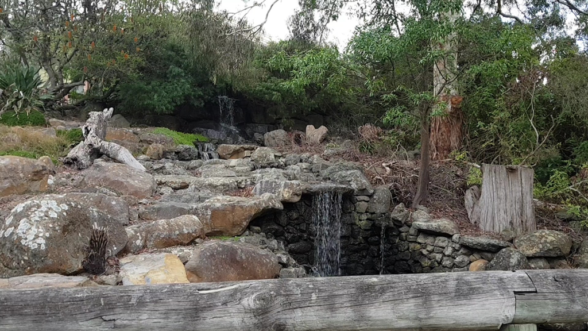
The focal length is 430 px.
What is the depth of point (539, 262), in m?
5.379
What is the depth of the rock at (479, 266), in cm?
561.7
